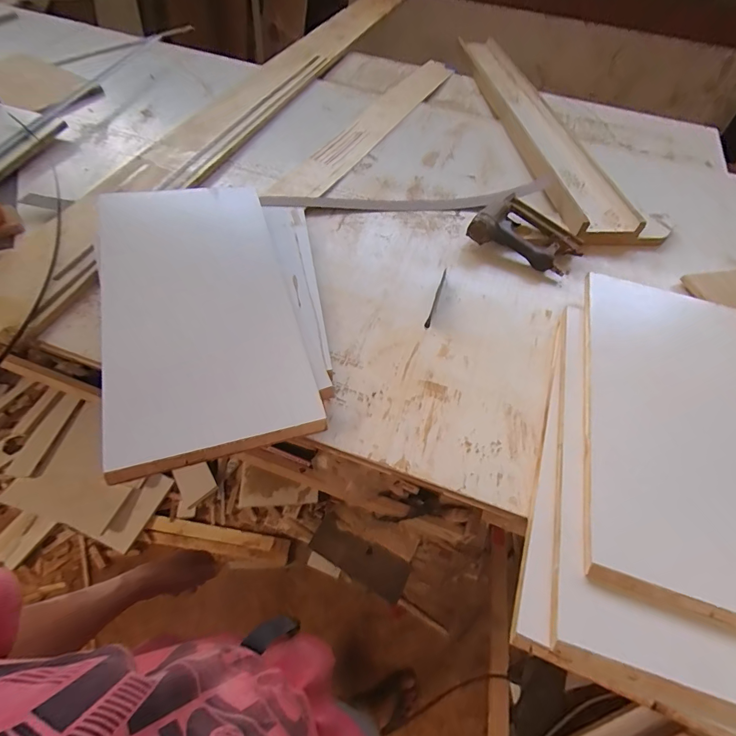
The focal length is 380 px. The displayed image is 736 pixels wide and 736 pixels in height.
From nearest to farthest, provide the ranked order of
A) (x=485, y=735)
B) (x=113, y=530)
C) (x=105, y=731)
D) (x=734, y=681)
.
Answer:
(x=105, y=731), (x=734, y=681), (x=485, y=735), (x=113, y=530)

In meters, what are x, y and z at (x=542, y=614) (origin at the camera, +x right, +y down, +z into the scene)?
(0.218, 0.308, 0.474)

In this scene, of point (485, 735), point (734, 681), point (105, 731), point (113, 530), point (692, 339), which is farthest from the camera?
point (113, 530)

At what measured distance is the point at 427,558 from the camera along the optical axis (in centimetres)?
121.1

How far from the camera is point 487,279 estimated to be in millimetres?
836

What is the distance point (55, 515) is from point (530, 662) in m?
1.432

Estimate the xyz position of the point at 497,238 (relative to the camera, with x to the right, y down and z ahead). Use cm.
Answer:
(28.2, -28.3, 82.9)

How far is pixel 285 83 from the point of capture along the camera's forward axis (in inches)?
46.00

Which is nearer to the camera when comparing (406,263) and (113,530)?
(406,263)

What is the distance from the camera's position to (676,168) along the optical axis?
1.163 meters

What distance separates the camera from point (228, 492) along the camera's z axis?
1.246 m

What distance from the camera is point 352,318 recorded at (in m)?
0.747

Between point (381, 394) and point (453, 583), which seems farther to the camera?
point (453, 583)

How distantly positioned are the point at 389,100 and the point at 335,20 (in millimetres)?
737

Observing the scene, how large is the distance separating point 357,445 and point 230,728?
0.381 meters

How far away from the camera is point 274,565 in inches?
46.53

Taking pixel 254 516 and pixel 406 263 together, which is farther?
pixel 254 516

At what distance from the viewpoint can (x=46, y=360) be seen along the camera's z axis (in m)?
0.901

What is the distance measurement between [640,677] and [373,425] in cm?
44.5

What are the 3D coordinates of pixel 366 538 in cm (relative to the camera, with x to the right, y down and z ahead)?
(-0.4, 55.2, 122.7)

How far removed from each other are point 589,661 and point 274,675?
0.372 metres

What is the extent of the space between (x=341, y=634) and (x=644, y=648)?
0.909 meters

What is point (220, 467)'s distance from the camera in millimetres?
1244
